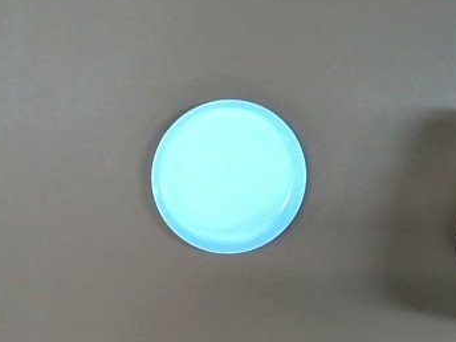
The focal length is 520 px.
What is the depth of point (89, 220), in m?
0.648
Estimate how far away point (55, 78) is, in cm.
62.7
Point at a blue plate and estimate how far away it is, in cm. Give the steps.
Position in the image: (228, 174)
Edges: (151, 176), (305, 176)
Size in pixels = 305 - 151 = 154 px
Actual size ≈ 18.5 cm
Distance = focal length * actual size / size in pixels = 520 * 18.5 / 154 = 62.5 cm
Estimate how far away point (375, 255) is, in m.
0.643
